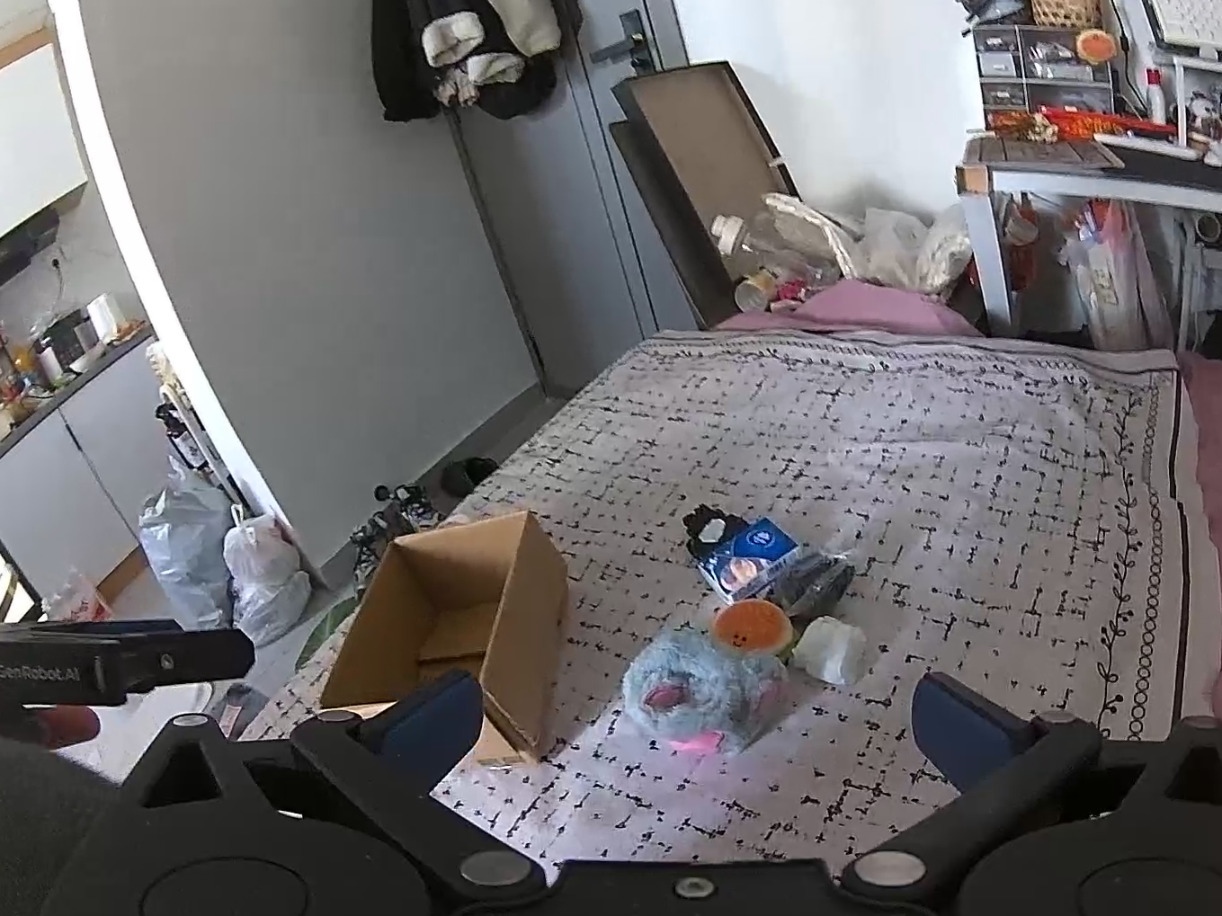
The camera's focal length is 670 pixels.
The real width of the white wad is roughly 2.0 inches.
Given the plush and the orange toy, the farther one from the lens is the orange toy.
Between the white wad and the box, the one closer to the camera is the white wad.
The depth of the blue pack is 21.3 inches.
